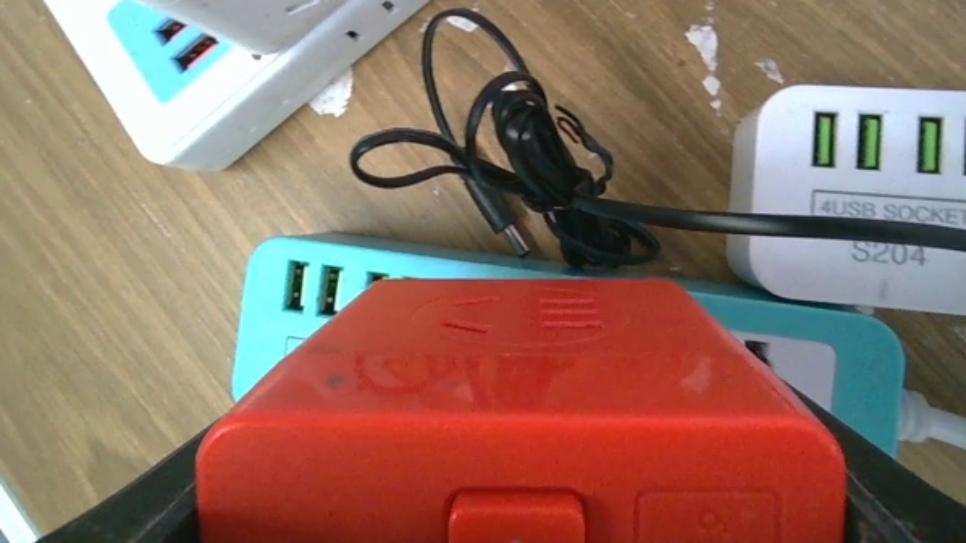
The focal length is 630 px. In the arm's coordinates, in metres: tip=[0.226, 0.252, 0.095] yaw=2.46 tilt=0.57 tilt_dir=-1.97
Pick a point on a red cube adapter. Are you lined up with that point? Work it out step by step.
Red cube adapter: pixel (483, 427)
Spot straight below the gripper: (519, 405)
Offset right in the image ≈ 0.004 m
Offset up in the image ≈ 0.007 m, after correcting for the viewing angle (in raw pixels, the point is below the landing spot)
Image right, in the arm's axes = (cos(yaw), sin(yaw)) = (cos(2.46), sin(2.46)) = (-0.777, 0.630)
Image up, in the arm's axes = (-sin(yaw), cos(yaw)) = (-0.630, -0.777)
Move = offset right × image right + offset up × image up = 0.004 × (-0.777, 0.630) + 0.007 × (-0.630, -0.777) = (-0.008, -0.003) m
Goal = tip + move = (0.226, 0.252) + (-0.008, -0.003) = (0.218, 0.249) m
Length of the move = √((-0.008)² + (-0.003)²) = 0.009 m
Lined up (within 0.02 m)? 0.009 < 0.02, so yes
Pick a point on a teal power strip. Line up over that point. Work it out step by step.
Teal power strip: pixel (839, 356)
Spot straight below the gripper: (519, 405)
Offset right in the image ≈ 0.062 m
Offset up in the image ≈ -0.001 m
Image right, in the arm's axes = (cos(yaw), sin(yaw)) = (cos(2.46), sin(2.46)) = (-0.777, 0.630)
Image up, in the arm's axes = (-sin(yaw), cos(yaw)) = (-0.630, -0.777)
Move = offset right × image right + offset up × image up = 0.062 × (-0.777, 0.630) + (-0.001) × (-0.630, -0.777) = (-0.048, 0.040) m
Goal = tip + move = (0.226, 0.252) + (-0.048, 0.040) = (0.178, 0.292) m
Length of the move = √((-0.048)² + 0.040²) = 0.062 m
Lined up before moving (within 0.02 m)? 0.062 ≥ 0.02, so no
